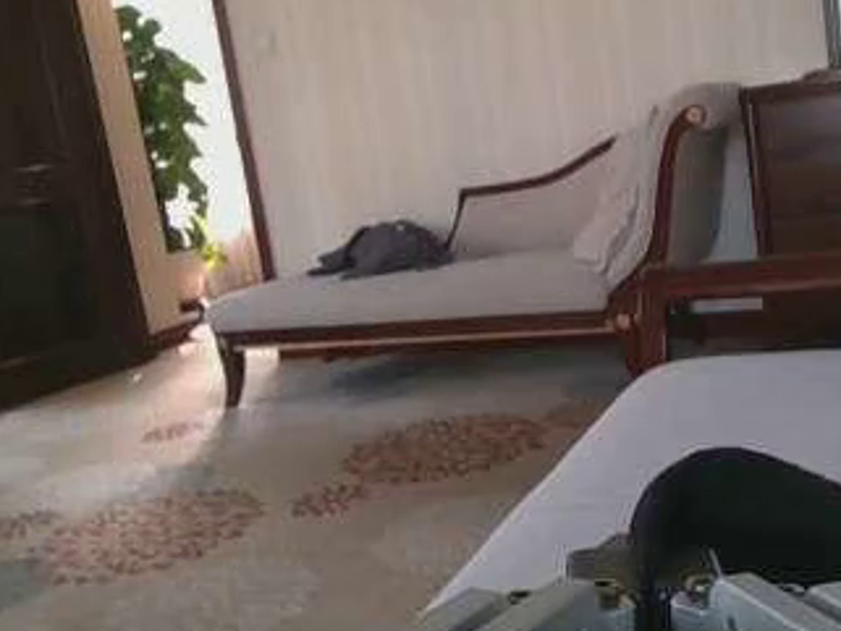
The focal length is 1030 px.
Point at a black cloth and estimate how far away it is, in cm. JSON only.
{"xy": [391, 247], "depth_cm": 373.7}
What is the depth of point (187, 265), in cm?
522.3
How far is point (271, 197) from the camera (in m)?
4.250
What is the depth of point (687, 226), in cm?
311.6
